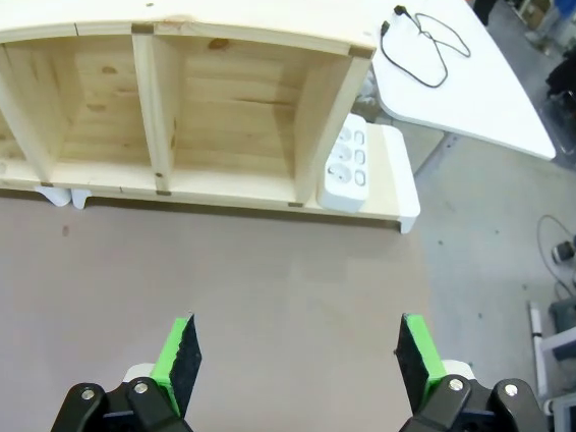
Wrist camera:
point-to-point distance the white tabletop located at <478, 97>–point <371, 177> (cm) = 59
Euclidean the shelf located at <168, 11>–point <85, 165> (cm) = 31
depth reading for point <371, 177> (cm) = 60
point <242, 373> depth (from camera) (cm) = 46
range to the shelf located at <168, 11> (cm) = 27
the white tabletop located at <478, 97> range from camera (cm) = 93
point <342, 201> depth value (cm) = 53
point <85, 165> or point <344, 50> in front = point <344, 50>
